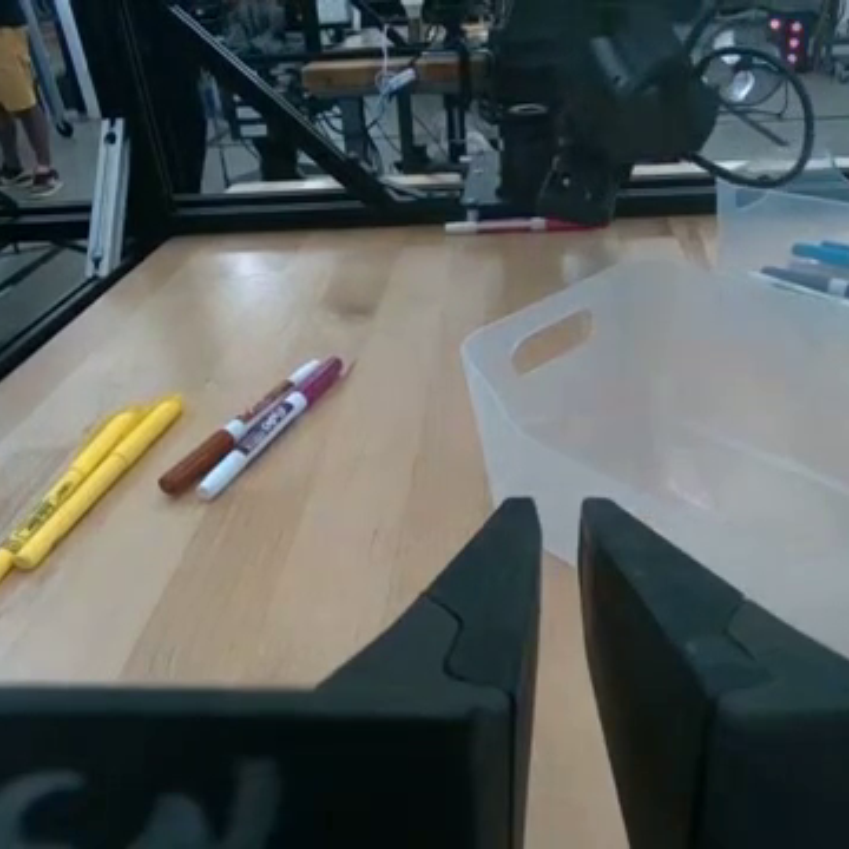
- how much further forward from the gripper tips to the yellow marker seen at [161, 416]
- 30.0 centimeters
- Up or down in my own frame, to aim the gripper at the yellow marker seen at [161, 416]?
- down
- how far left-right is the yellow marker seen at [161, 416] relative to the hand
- left 19.0 centimeters
